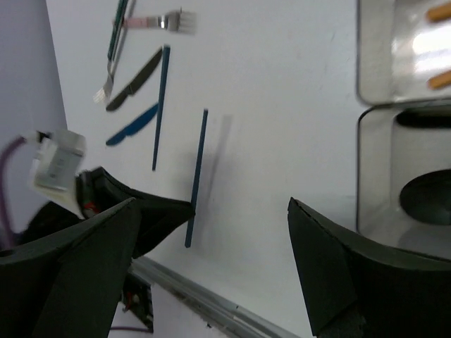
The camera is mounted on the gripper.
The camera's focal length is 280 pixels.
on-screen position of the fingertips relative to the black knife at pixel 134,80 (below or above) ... below
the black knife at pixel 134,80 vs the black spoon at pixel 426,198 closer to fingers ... the black spoon
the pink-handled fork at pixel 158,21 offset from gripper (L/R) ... left 8.6 centimeters
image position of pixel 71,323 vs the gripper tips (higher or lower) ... lower
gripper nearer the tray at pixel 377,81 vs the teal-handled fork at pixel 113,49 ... the tray
